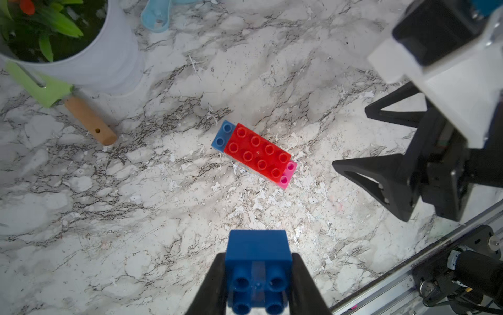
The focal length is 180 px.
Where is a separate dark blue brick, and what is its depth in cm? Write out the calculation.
Pixel: (224, 134)
Opposite edges: (217, 149), (230, 122)
Span in the image = sqrt((230 - 217)^2 + (149 - 122)^2) = 30 px
Real span: about 3.0 cm
Depth = focal length * real span / span in the image = 180 * 3.0 / 30 = 18.0 cm
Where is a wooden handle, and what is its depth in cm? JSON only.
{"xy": [95, 125], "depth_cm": 25.7}
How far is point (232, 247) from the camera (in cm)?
7.8
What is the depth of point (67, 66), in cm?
18.5
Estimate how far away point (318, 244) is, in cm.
32.4
